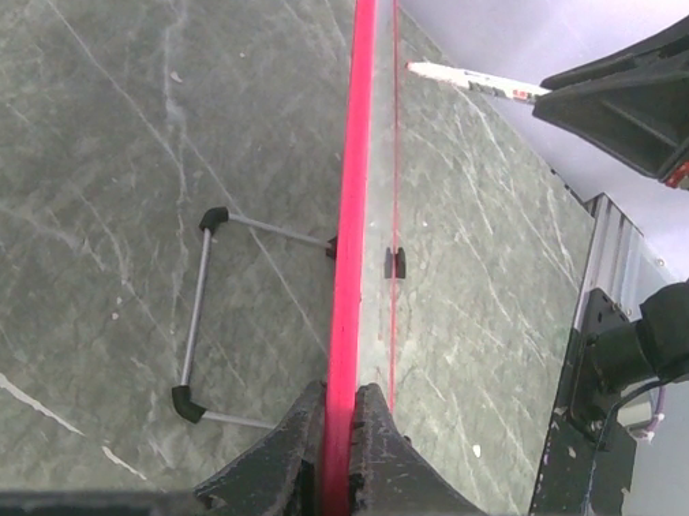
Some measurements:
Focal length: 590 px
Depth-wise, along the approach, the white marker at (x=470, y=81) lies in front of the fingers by 24.0 centimetres.
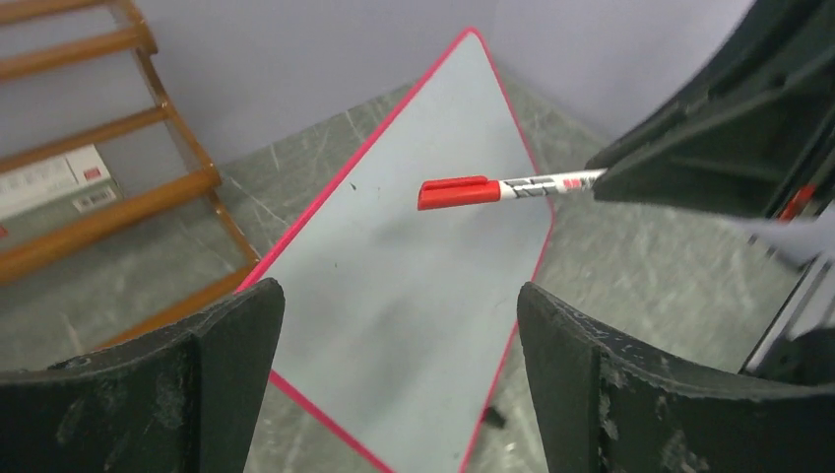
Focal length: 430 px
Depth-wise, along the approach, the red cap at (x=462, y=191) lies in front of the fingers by 7.1 centimetres.
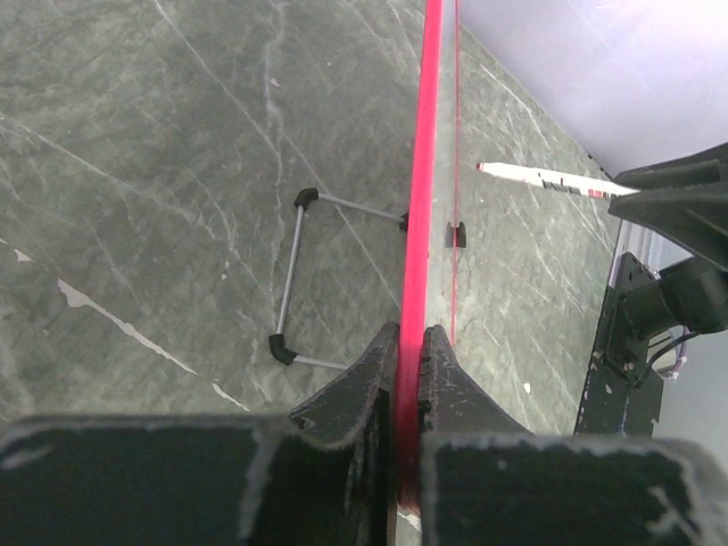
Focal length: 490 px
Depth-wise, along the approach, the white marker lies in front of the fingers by 13.1 centimetres.
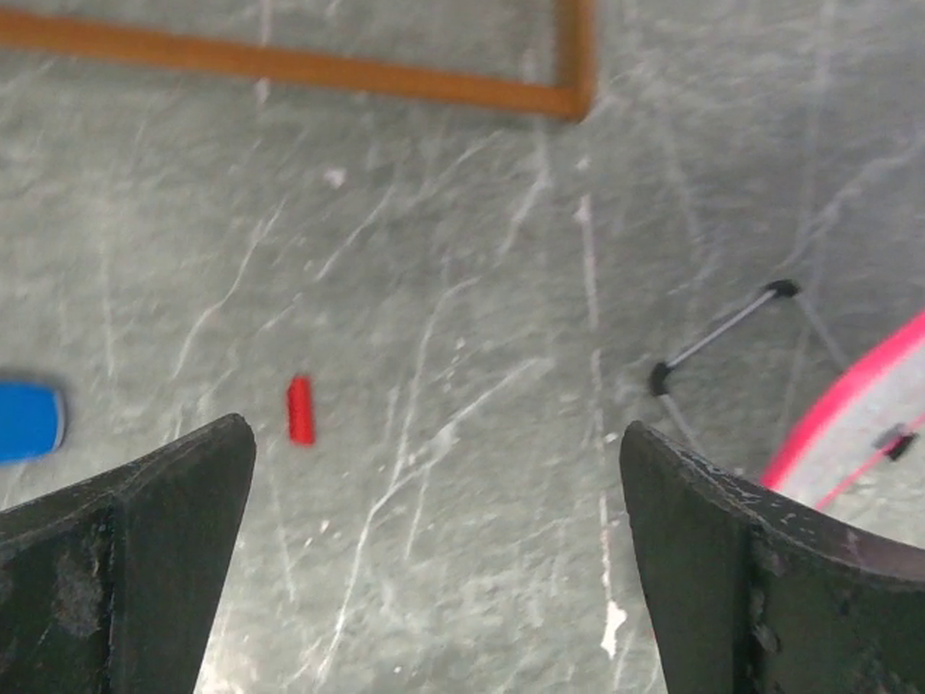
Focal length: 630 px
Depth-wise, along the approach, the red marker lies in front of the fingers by 11.8 centimetres.
